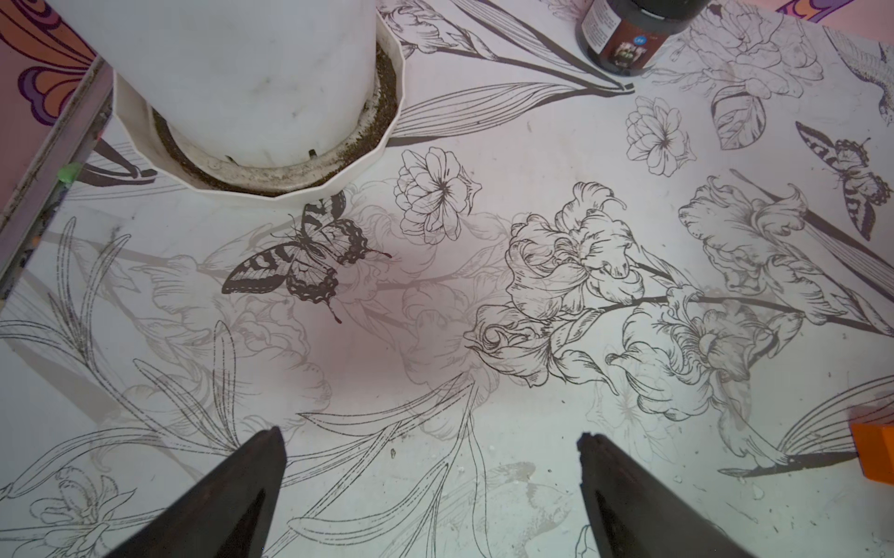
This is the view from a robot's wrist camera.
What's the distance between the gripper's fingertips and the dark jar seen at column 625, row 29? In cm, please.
27.7 cm
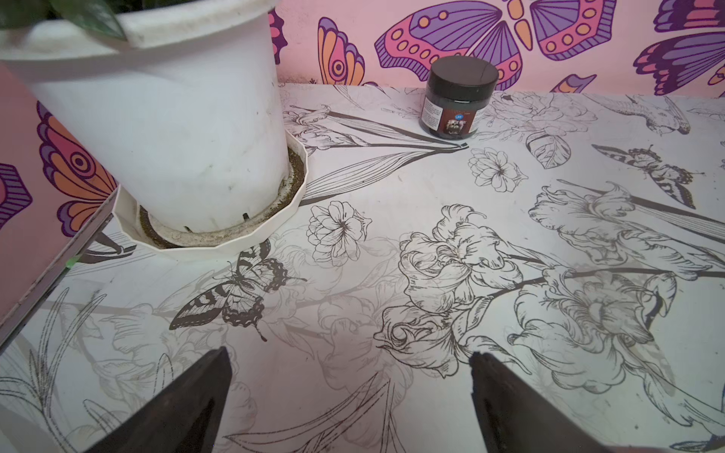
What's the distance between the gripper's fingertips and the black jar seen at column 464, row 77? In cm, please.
27.5 cm
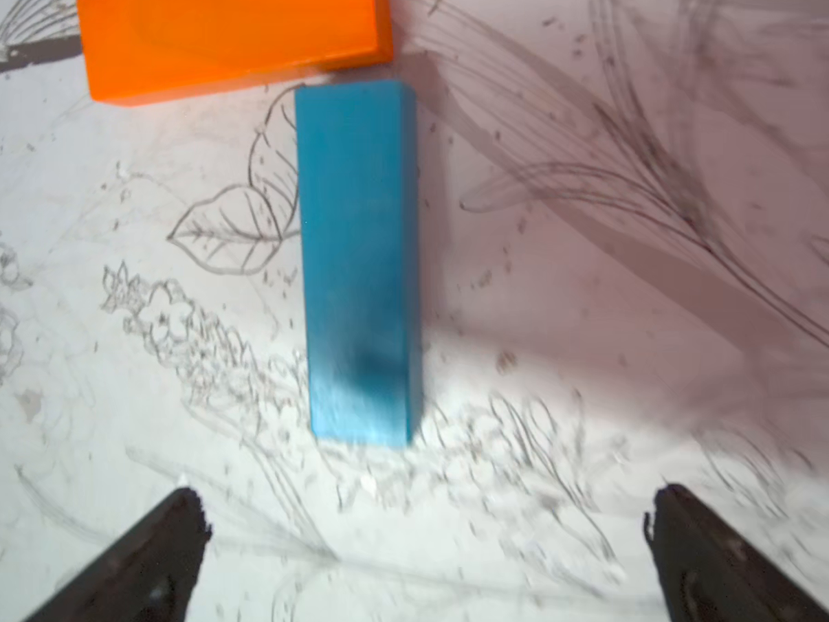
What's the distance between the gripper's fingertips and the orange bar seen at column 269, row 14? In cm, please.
11.8 cm
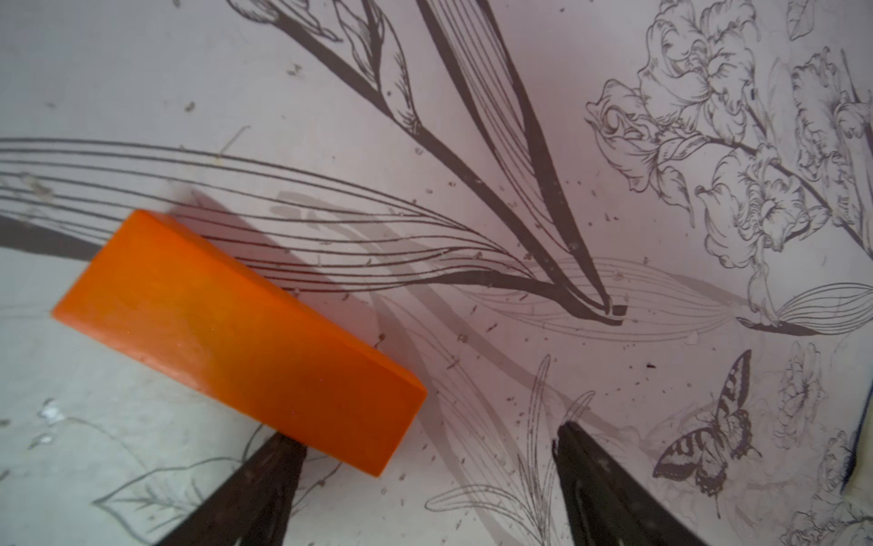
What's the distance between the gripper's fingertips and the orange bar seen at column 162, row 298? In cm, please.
8.2 cm
